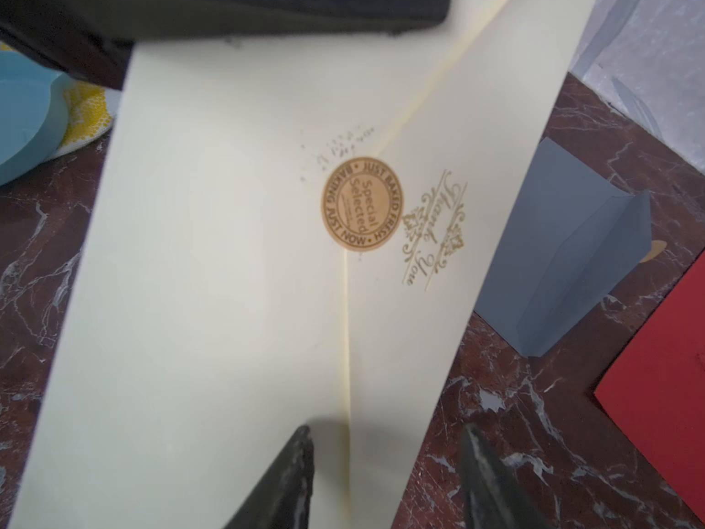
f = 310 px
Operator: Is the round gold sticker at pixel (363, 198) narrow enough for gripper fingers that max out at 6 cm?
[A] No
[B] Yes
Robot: [B]
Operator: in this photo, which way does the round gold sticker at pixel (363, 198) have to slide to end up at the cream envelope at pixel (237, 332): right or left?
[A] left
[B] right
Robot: [A]
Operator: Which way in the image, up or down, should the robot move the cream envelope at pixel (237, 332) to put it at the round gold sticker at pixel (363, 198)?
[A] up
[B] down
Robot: [A]
